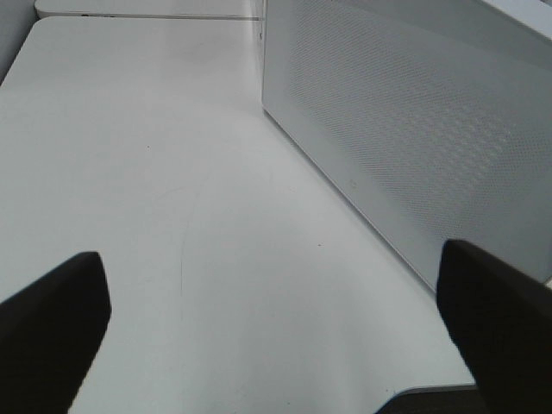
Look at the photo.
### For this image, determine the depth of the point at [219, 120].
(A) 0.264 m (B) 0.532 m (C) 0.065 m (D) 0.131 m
(B)

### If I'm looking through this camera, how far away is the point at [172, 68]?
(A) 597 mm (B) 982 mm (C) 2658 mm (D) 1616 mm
(A)

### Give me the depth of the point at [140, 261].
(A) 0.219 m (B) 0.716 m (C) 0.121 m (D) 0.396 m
(D)

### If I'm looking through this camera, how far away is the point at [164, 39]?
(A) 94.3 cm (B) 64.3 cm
(B)

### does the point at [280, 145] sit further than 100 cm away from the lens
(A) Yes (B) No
(B)

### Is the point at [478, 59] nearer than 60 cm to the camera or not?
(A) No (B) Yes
(B)

